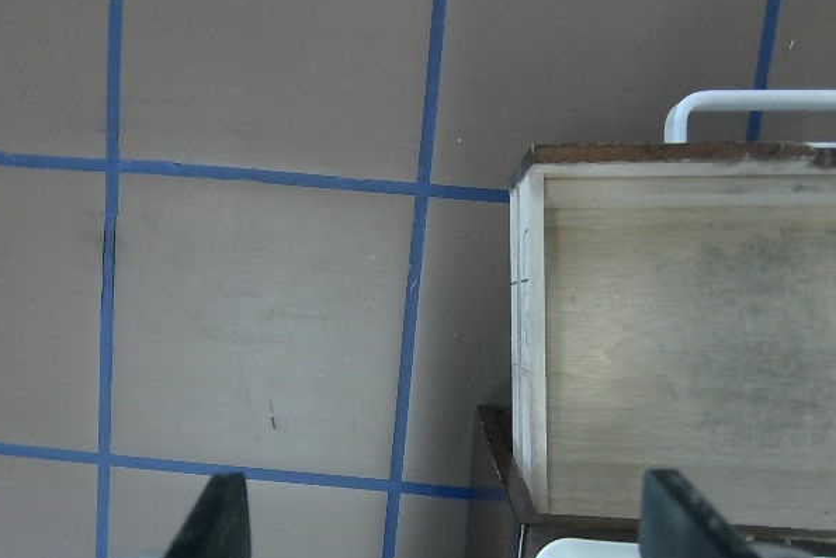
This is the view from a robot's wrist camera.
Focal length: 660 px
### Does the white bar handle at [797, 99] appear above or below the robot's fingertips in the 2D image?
The white bar handle at [797, 99] appears above the robot's fingertips in the 2D image.

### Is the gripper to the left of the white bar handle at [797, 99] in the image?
yes

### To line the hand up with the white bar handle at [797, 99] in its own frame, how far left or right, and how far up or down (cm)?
The gripper should go 19.8 cm to the right and 11.4 cm up.

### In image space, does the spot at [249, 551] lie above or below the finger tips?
The spot at [249, 551] appears below the finger tips in the image.

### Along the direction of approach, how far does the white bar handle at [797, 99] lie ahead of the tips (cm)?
Roughly 22.3 cm ahead of the tips.

